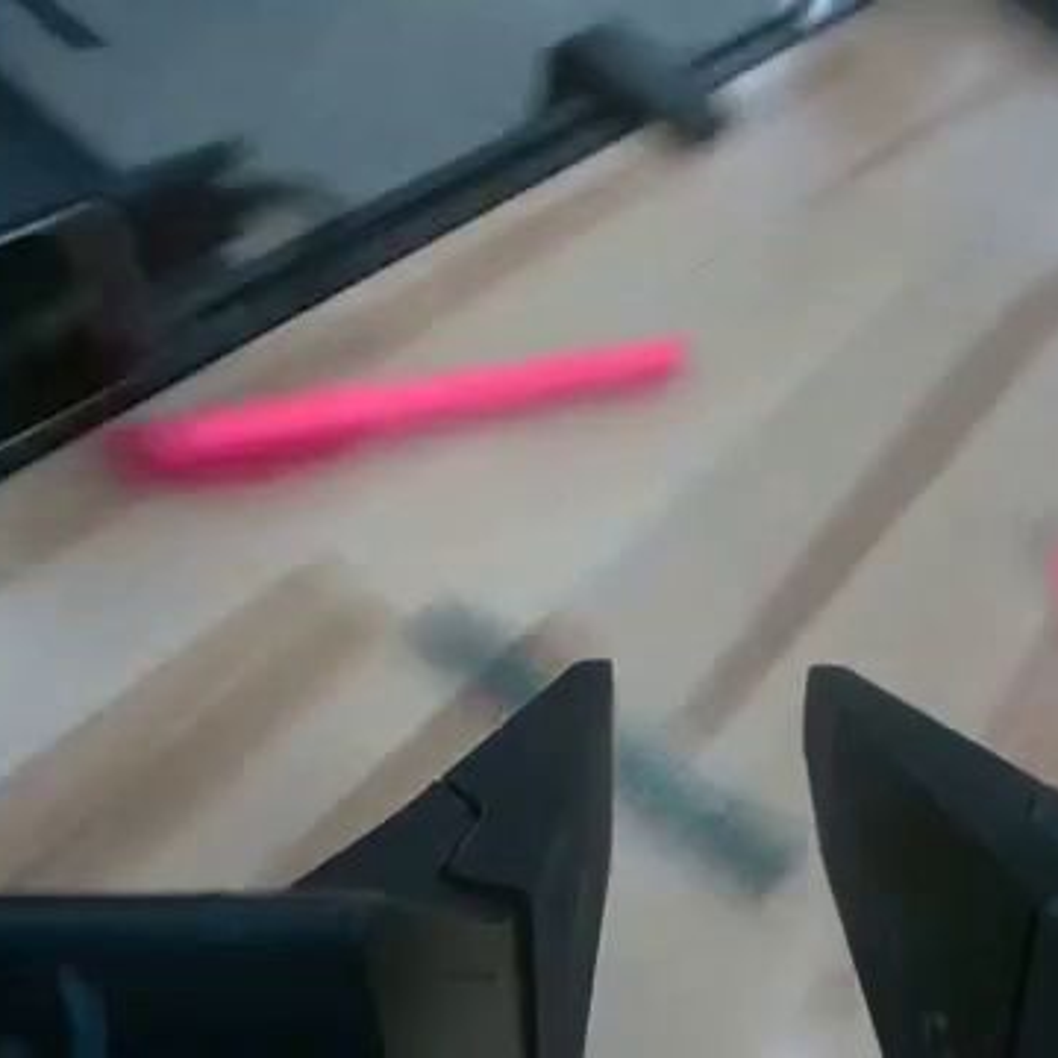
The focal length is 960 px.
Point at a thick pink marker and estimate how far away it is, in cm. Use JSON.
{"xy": [310, 424], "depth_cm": 20.8}
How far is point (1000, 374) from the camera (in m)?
0.28
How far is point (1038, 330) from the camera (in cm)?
29.9
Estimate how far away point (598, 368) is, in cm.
24.0
